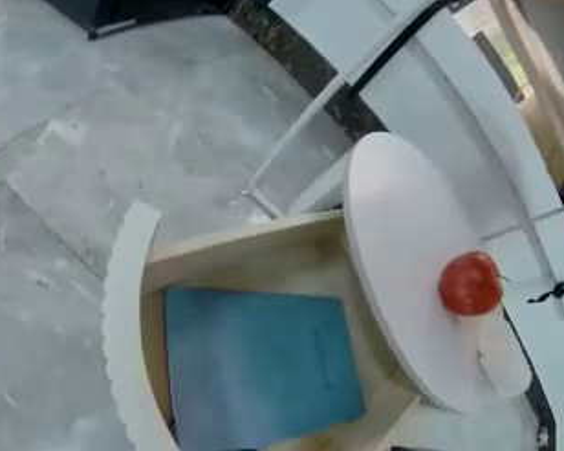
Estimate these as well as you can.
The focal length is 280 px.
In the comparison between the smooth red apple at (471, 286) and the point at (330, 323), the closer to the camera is the smooth red apple at (471, 286).
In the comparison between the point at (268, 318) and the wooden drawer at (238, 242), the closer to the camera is the wooden drawer at (238, 242).
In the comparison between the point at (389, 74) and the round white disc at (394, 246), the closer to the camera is the round white disc at (394, 246).
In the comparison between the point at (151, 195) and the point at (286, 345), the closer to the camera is the point at (286, 345).
